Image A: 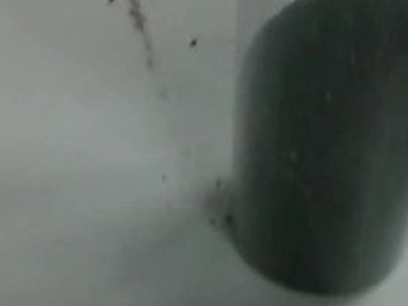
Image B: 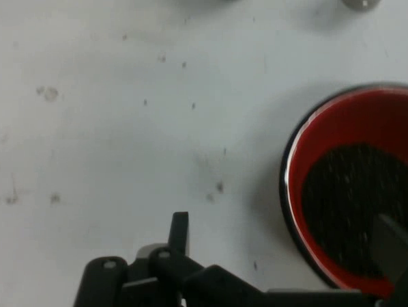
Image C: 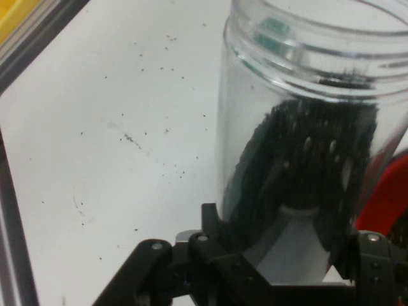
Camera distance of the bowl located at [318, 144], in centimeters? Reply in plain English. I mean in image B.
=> About 31.0cm.
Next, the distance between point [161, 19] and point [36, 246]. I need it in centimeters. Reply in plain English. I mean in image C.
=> My estimate is 36.1cm.
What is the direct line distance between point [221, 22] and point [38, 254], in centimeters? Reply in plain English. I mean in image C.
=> About 39.4cm, straight-line.
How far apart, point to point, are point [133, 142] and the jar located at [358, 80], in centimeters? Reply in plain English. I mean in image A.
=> Approximately 14.1cm.
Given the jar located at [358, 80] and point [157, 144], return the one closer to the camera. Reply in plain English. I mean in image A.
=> The jar located at [358, 80], I think.
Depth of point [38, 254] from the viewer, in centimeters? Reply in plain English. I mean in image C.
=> It's 53.1cm away.
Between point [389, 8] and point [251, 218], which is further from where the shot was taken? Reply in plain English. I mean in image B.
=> It would be point [389, 8].
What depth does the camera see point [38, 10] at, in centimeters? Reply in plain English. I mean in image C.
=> I'd estimate 80.0cm.
